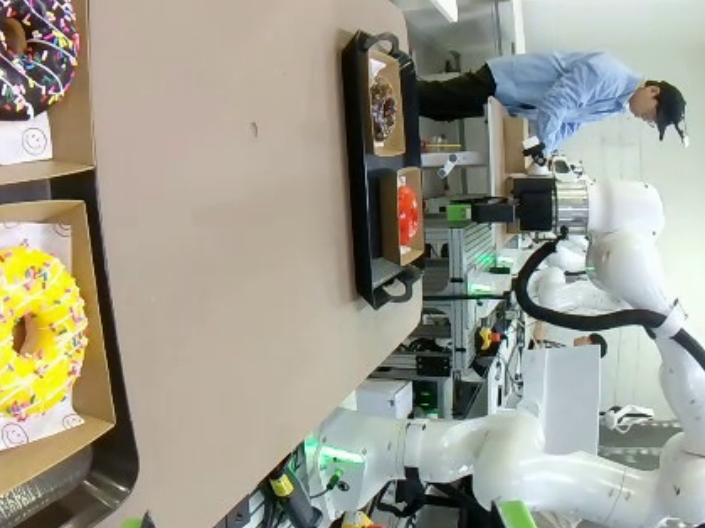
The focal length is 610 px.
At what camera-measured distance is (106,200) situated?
400 millimetres

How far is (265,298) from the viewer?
1.996 ft

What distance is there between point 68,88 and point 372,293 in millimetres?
563

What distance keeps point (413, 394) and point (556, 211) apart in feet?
6.949

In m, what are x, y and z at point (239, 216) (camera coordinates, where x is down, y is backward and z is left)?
(-0.046, -0.562, 0.105)

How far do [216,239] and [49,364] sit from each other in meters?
0.243

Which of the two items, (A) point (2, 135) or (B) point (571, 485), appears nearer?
(A) point (2, 135)

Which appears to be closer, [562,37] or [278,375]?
[278,375]

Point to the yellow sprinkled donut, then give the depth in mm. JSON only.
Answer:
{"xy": [19, 332], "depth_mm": 300}

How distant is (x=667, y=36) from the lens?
12.476 feet

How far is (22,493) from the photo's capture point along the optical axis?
314mm

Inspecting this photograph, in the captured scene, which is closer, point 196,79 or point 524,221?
point 196,79

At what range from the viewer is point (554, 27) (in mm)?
4027

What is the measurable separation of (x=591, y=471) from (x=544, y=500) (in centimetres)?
9.0

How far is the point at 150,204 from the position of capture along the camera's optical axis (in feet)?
1.460

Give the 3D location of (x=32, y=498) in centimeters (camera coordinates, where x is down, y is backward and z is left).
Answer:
(14.2, -32.2, 20.0)

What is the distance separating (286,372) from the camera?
0.648 m

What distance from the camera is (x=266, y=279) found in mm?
609
